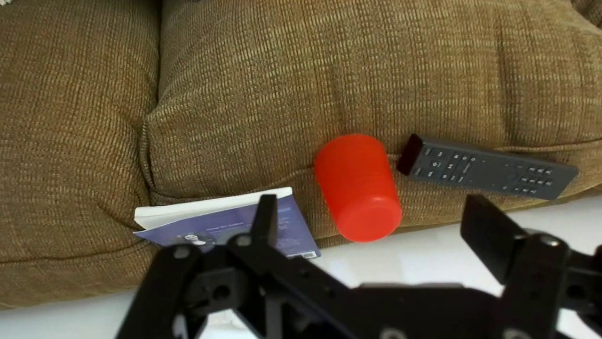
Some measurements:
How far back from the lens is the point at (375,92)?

Maybe 338 mm.

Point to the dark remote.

(489,166)

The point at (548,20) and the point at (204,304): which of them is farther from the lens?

The point at (548,20) is the farther one.

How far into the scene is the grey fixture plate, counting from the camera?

I don't see a grey fixture plate.

